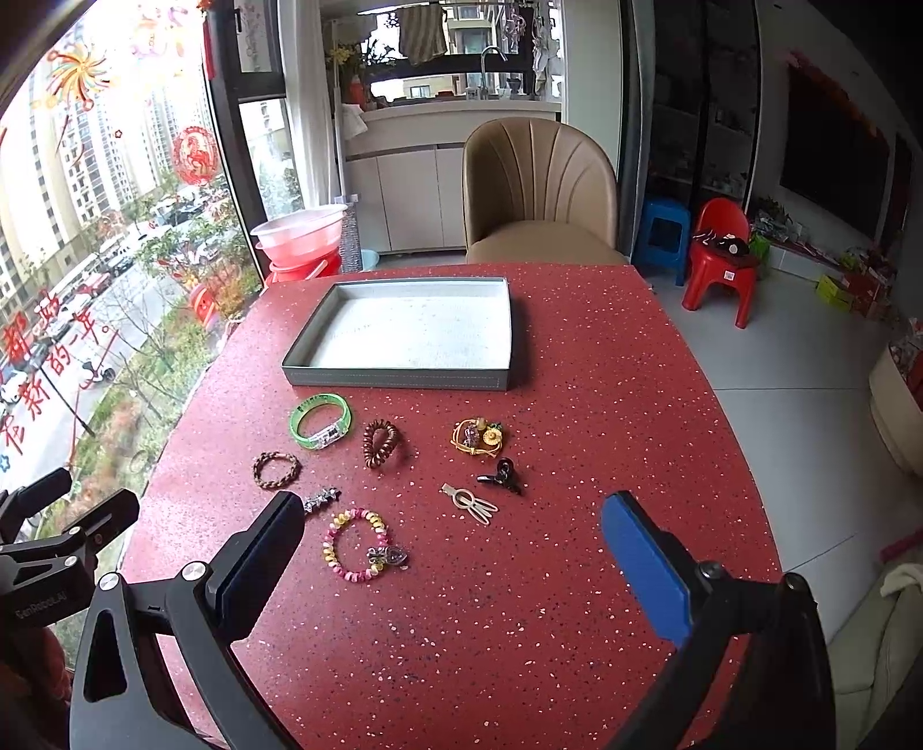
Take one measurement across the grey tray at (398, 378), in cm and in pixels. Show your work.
Real size ≈ 32.3 cm
Edges: (300, 329), (523, 334)
Size in the image = √((523 - 300)² + (334 - 329)²) = 223 px
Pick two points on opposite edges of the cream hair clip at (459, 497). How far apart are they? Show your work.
Real size ≈ 5.5 cm
Edges: (442, 486), (492, 517)
Size in the image = √((492 - 442)² + (517 - 486)²) = 59 px
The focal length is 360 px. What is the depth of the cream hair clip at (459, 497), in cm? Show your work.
Depth = focal length · real size / size in the image = 360 · 5.5 / 59 = 33.6 cm
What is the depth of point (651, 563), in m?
0.073
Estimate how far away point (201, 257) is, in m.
0.976
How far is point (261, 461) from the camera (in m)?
0.365
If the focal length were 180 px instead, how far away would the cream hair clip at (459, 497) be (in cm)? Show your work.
Depth = focal length · real size / size in the image = 180 · 5.5 / 59 = 16.8 cm
